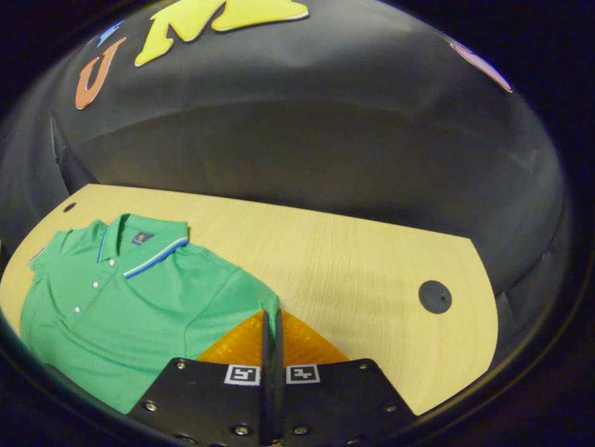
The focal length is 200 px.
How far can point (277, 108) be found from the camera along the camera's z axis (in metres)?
0.219

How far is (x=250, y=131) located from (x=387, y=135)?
0.187 meters

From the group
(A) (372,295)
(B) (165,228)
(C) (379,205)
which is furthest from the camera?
(C) (379,205)

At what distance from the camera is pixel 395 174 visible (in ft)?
0.831

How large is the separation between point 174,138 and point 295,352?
1.232ft

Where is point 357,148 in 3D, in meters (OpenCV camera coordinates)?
(0.083, -0.113, 0.240)

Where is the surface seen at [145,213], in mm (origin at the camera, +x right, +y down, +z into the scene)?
(-274, -23, 284)

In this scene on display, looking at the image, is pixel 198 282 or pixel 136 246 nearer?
pixel 198 282

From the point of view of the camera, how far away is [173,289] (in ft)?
0.599

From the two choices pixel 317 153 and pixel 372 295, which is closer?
pixel 372 295

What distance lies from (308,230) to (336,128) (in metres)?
0.159

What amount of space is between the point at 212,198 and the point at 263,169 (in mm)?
114

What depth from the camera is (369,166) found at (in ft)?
0.838

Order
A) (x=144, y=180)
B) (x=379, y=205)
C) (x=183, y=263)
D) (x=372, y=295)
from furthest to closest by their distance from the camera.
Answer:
(x=144, y=180), (x=379, y=205), (x=183, y=263), (x=372, y=295)

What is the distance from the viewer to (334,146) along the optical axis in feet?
0.806

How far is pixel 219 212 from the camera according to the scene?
29.6cm

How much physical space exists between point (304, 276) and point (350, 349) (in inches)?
3.96

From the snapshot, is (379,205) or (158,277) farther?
(379,205)

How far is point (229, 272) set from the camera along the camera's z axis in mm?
206

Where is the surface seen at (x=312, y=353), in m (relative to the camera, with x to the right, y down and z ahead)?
(0.011, 0.075, 0.082)

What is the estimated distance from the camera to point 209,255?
0.737 feet

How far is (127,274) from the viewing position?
0.582ft

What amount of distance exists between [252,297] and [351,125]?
0.254 m
